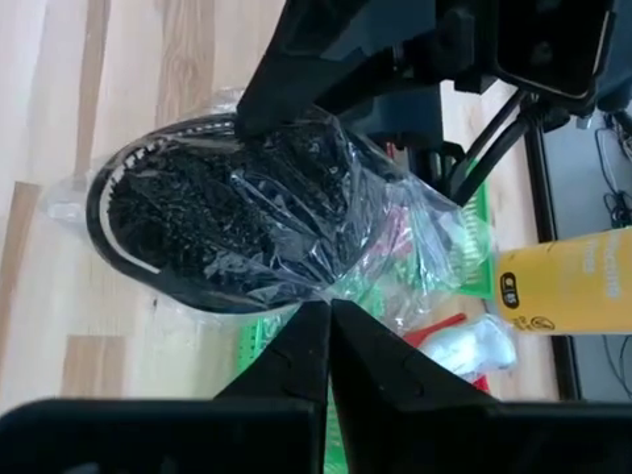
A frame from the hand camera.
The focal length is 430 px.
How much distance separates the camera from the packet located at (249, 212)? About 13.0 cm.
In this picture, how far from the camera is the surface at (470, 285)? About 46.1 cm.
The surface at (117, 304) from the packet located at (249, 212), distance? About 21.1 cm.
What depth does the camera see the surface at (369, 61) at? About 17.3 cm.
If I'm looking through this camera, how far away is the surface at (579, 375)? About 58.1 cm.
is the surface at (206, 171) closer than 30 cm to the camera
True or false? True.
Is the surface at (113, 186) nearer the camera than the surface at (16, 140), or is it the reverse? The surface at (113, 186).
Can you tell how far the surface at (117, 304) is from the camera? About 29.4 cm.
